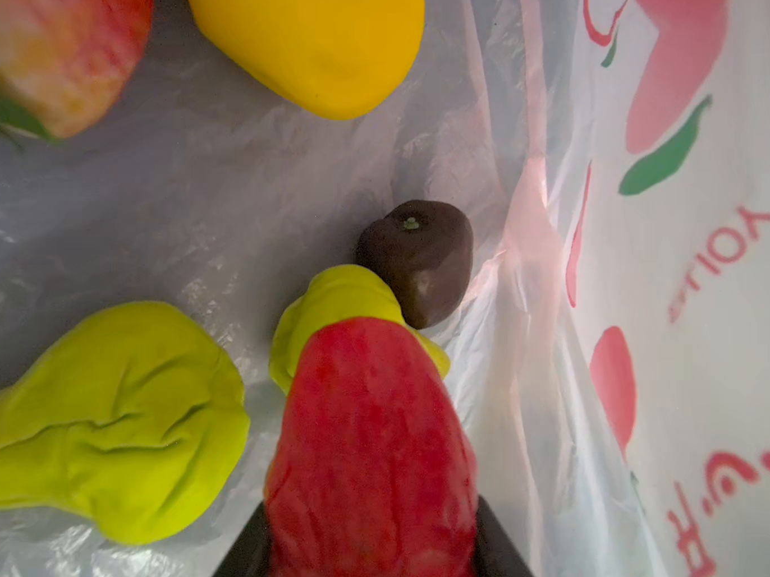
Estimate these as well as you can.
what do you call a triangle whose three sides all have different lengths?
it's called a scalene triangle.

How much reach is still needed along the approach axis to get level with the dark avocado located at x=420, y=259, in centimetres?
9.7 centimetres

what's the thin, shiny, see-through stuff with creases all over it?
clear plastic sheeting

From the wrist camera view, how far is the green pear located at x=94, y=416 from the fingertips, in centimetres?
7.5 centimetres

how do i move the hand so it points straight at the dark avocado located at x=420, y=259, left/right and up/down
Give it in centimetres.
right 2.5 centimetres and up 3.3 centimetres

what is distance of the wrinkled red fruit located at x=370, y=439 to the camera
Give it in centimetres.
7.7 centimetres

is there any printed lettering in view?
yes, in red on the right

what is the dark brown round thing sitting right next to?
a yellow-green lumpy piece

